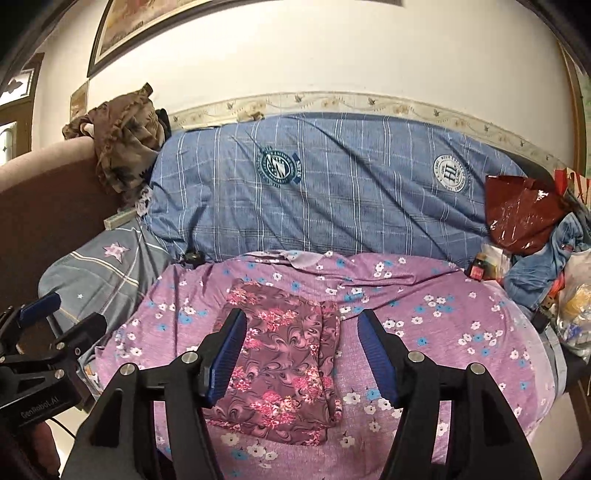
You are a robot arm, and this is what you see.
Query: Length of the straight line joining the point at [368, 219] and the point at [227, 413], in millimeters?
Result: 570
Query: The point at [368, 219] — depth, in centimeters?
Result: 61.6
